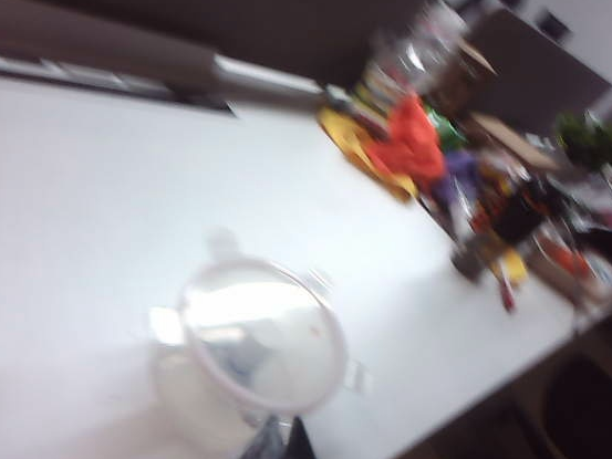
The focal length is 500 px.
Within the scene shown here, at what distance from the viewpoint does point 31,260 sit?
454 mm

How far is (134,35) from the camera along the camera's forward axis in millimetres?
732

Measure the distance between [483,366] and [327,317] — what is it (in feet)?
1.136

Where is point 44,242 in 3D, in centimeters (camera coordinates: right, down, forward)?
(-23.6, 1.2, 47.3)

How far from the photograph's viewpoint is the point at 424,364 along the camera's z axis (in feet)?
2.103

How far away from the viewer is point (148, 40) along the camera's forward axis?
749 millimetres

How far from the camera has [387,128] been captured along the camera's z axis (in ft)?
3.161

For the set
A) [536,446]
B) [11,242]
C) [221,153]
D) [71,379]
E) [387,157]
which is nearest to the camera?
[71,379]

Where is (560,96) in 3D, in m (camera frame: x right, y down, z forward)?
(0.775, -0.405, 1.502)

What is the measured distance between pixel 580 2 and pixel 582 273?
2533mm

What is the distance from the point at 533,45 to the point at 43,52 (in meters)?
1.134

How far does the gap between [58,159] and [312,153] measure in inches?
17.03

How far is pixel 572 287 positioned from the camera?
1.047 m

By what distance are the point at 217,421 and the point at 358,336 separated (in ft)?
0.734

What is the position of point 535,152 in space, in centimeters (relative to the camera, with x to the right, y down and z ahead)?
(57.7, -19.5, 124.2)

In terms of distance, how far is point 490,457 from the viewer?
1.710 metres

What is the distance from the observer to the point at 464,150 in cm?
105.9

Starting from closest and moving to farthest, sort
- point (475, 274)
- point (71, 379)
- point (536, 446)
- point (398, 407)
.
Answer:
1. point (71, 379)
2. point (398, 407)
3. point (475, 274)
4. point (536, 446)

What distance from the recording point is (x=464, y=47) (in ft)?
3.466

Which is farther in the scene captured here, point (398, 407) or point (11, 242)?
point (398, 407)

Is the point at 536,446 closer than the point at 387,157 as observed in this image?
No

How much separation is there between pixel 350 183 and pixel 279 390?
532 mm

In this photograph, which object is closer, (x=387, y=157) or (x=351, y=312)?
(x=351, y=312)
